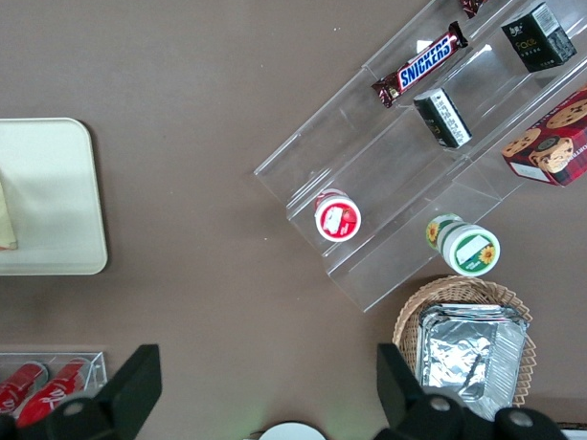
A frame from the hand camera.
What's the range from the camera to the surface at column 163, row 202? 61.8 cm
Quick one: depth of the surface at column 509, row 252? 63.4 cm
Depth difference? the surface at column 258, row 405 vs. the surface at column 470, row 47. 18.7 cm
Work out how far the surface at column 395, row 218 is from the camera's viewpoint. 61.3 cm
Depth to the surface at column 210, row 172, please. 60.4 cm
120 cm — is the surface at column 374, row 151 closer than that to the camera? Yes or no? yes
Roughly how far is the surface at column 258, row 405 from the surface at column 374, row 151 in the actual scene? 51.1 cm
